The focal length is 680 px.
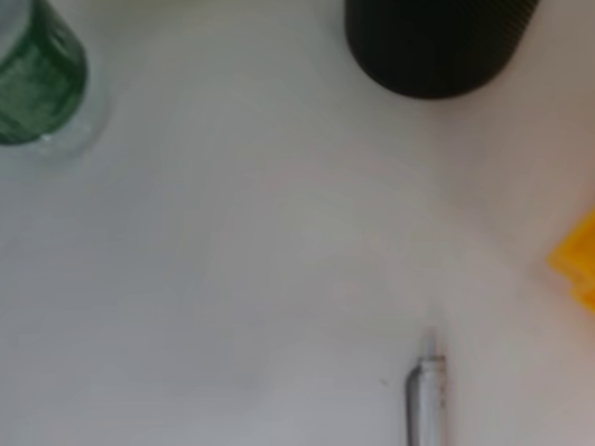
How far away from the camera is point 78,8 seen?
12.73 inches

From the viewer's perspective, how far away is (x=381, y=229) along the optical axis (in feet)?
0.933

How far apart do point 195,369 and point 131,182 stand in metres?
0.086

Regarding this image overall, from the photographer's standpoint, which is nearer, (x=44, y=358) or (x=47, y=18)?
(x=47, y=18)

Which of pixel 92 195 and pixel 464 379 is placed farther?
pixel 92 195

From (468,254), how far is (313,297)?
0.067m

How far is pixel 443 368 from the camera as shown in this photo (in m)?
0.268

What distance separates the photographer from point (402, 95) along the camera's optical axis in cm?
29.8

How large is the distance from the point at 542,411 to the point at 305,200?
0.126m

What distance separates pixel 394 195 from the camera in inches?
11.32

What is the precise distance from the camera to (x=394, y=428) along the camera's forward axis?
0.265m

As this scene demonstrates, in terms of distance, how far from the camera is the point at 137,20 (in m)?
0.319

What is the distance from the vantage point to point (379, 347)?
0.894 feet

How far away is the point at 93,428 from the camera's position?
275 mm

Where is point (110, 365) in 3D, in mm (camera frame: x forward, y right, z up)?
(280, -76, -58)

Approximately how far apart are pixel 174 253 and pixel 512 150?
150 mm

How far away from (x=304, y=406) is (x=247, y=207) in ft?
0.280

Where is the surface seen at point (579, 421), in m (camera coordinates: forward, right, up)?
(0.260, 0.108, -0.076)

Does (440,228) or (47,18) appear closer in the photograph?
(47,18)

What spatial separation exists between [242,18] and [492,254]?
15.5 cm

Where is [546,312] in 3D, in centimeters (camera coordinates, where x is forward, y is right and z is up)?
(27.1, 9.9, -3.6)
